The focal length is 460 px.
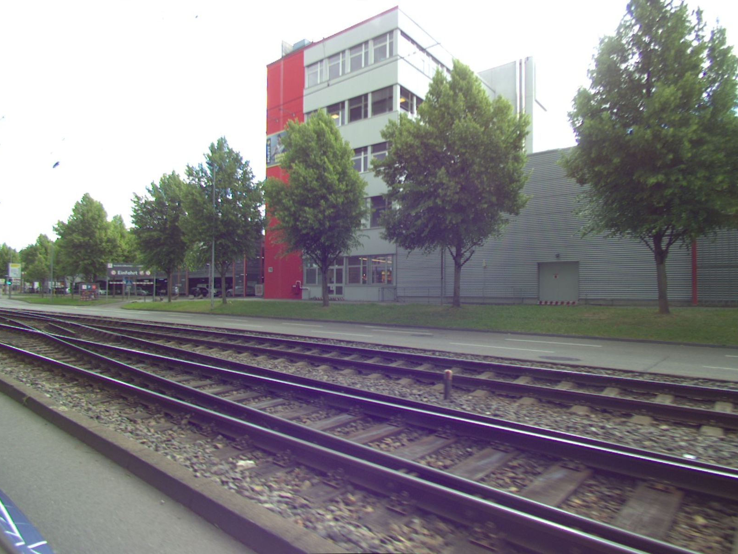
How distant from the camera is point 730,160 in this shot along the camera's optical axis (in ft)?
55.9

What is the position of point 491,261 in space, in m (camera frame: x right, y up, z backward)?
(7.97, 1.00, -30.01)

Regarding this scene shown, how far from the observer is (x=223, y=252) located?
1400 inches

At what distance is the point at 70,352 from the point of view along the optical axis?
983cm

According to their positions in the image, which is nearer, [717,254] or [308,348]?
[308,348]

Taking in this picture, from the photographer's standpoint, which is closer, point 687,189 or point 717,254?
point 687,189

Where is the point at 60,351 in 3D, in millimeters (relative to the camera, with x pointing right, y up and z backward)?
(-7091, -1662, -10493)

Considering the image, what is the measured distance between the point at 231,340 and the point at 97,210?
52400 mm

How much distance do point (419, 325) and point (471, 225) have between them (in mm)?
5456

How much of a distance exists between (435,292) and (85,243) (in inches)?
1733

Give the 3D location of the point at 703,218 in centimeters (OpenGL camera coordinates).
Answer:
(1162, 199, -1613)

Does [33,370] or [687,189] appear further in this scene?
[687,189]

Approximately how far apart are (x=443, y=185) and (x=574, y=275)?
10.5 meters

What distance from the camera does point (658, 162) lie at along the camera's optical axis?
640 inches

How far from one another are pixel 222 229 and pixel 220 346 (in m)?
25.3

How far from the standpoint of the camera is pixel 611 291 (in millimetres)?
25737

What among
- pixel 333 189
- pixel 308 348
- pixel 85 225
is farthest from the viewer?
pixel 85 225

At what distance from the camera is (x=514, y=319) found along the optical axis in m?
20.7

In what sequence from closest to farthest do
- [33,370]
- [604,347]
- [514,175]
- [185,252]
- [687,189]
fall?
[33,370] → [604,347] → [687,189] → [514,175] → [185,252]

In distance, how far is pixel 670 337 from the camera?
15812 mm

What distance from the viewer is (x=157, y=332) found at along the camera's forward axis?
51.8 ft

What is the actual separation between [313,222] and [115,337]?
1539 cm

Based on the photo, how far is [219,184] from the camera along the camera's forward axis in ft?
115
